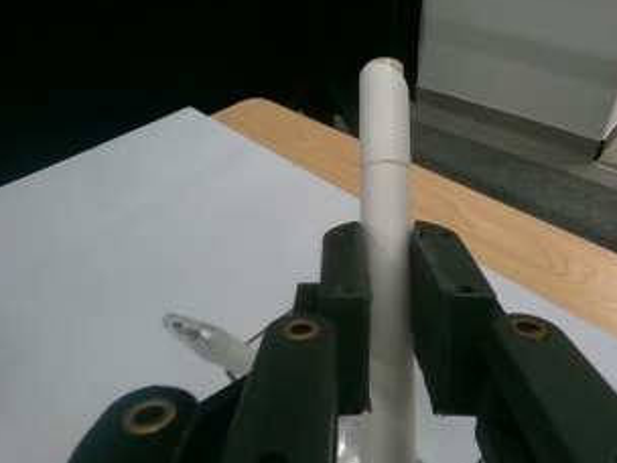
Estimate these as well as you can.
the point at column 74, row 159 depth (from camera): 19.4 in
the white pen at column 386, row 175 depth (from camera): 3.5 in
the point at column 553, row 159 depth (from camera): 57.1 in
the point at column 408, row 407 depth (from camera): 3.3 in
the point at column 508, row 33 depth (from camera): 56.9 in
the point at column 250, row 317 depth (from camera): 12.1 in
